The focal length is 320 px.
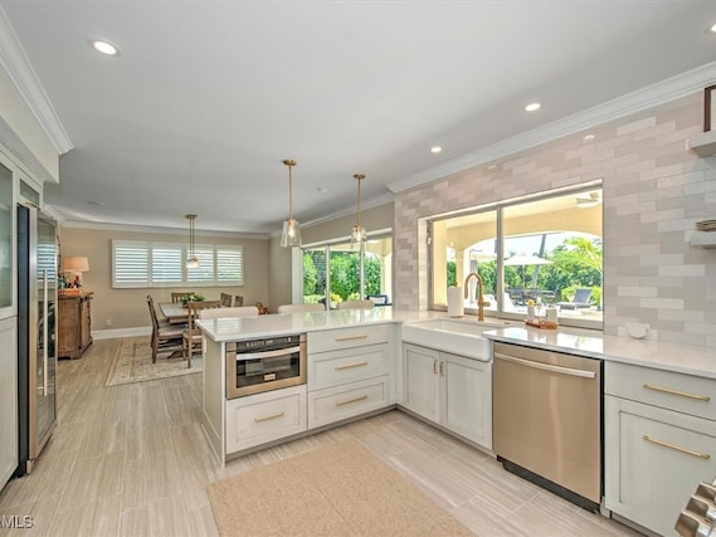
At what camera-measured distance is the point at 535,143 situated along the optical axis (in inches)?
107

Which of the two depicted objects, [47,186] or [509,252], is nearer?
[509,252]

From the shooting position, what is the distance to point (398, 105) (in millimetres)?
2287

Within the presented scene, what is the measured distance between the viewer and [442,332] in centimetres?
271

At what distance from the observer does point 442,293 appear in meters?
3.98

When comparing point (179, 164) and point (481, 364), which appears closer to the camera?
point (481, 364)

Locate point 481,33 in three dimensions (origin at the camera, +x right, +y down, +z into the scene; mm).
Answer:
(601, -1155, 1605)

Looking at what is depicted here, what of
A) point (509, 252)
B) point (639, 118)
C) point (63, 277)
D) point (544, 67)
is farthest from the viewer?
point (63, 277)

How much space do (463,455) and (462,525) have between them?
729 millimetres

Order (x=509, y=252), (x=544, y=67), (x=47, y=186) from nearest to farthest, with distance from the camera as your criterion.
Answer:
(x=544, y=67), (x=509, y=252), (x=47, y=186)

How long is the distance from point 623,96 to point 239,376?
3.22 meters

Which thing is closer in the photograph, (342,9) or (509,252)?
(342,9)

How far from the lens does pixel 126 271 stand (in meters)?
7.24

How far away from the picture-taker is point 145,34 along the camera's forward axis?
1.54m

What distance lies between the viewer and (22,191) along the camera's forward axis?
2221mm

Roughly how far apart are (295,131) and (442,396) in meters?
2.52

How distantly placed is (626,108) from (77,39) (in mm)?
3241

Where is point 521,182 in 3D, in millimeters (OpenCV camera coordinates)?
(1453, -765, 2931)

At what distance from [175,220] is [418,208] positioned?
17.7ft

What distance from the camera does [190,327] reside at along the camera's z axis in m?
4.60

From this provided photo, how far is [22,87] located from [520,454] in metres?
3.83

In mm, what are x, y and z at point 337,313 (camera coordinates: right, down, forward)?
(-232, 502, 3588)

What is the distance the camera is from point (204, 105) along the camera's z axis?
223 centimetres
